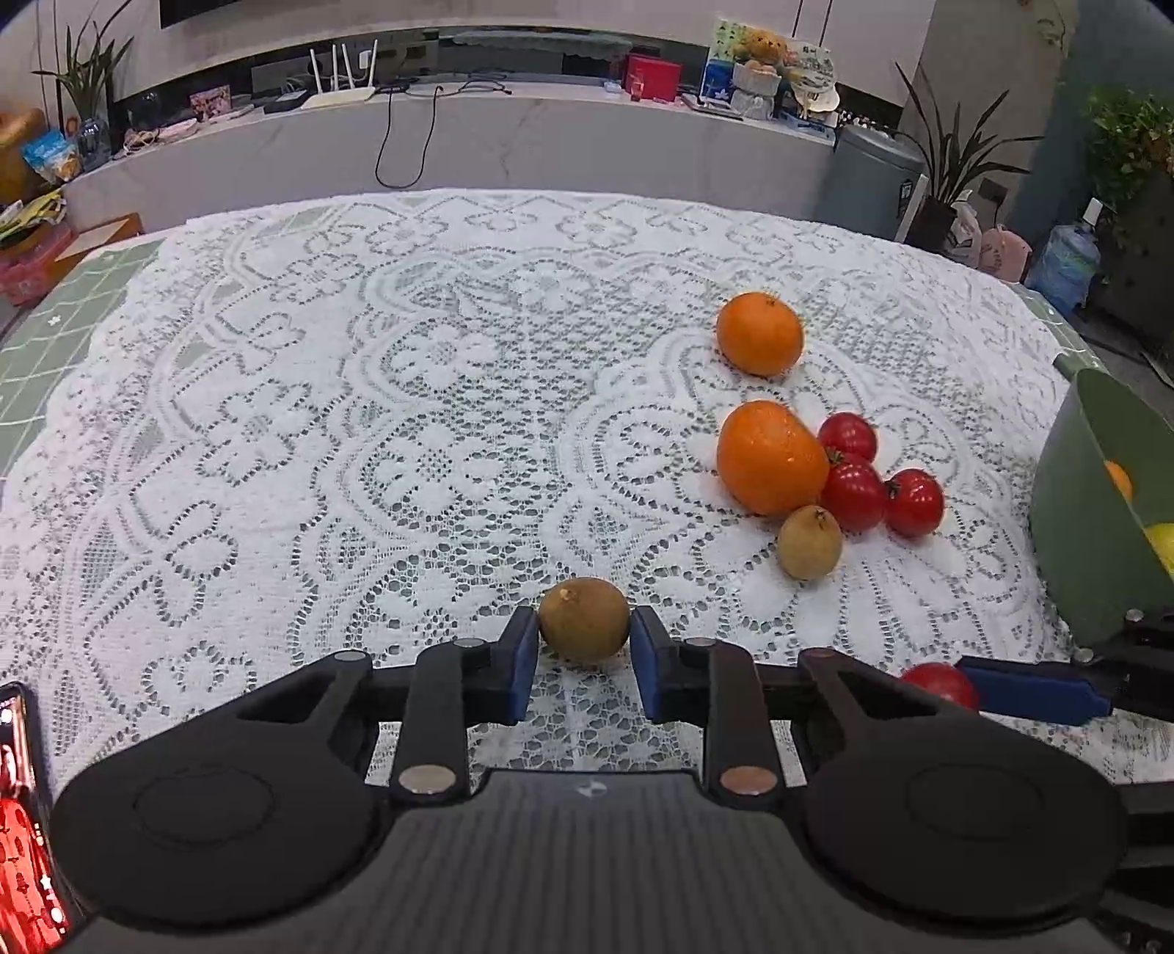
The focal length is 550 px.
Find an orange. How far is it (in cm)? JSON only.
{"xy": [772, 461], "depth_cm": 19.5}
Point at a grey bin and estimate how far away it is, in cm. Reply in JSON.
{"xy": [874, 173], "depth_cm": 110.5}
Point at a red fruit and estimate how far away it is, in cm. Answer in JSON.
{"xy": [915, 508], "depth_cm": 20.7}
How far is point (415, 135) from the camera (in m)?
1.134
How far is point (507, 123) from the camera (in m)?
1.152
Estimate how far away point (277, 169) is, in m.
1.112
